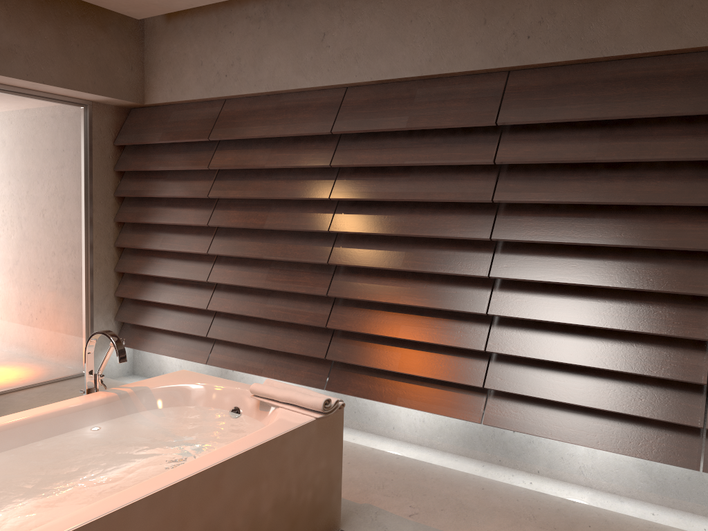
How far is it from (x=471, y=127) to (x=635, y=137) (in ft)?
2.62

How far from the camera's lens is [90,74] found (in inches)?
161

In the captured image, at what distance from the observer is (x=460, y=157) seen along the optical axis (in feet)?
10.3

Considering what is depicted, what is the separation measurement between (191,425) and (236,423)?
17 centimetres

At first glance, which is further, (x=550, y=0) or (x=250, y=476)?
(x=550, y=0)

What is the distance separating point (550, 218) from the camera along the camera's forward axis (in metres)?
2.96

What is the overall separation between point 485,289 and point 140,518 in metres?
2.06

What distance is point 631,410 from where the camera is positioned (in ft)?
9.06

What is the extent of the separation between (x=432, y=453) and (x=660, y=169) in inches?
73.8

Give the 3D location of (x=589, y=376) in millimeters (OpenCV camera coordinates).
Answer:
(1118, 527, 2912)

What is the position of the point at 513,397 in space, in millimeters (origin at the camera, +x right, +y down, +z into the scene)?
(813, 672, 3126)

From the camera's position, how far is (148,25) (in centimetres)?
441

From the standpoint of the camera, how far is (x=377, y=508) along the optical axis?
2618 mm

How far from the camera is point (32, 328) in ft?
13.7

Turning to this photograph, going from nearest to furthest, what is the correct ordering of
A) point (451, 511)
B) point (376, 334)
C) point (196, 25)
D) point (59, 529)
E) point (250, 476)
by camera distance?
point (59, 529) < point (250, 476) < point (451, 511) < point (376, 334) < point (196, 25)

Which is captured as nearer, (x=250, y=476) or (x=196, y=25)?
(x=250, y=476)

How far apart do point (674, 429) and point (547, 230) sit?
3.45ft

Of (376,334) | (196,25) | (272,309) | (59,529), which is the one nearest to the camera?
(59,529)

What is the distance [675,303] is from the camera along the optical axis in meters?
2.70

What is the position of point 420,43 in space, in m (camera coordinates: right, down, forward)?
(0.36, -1.19, 3.29)

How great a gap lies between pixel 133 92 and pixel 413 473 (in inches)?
128

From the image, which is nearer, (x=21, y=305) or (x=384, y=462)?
(x=384, y=462)

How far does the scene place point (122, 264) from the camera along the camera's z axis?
4.63m
